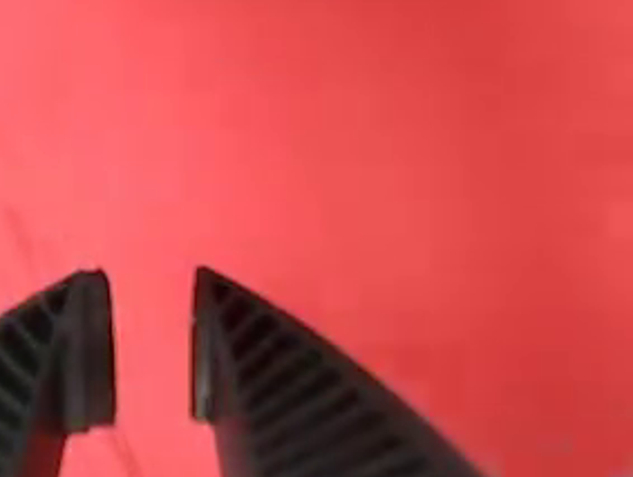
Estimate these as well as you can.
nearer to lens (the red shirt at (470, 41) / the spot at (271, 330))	The spot at (271, 330).
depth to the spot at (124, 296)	20.4 centimetres.
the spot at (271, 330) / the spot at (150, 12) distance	8.8 centimetres.
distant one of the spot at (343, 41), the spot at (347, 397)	The spot at (343, 41).
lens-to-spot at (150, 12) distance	18.5 centimetres.
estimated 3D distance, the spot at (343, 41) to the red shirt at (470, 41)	2.4 centimetres.
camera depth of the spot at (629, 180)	20.7 centimetres.
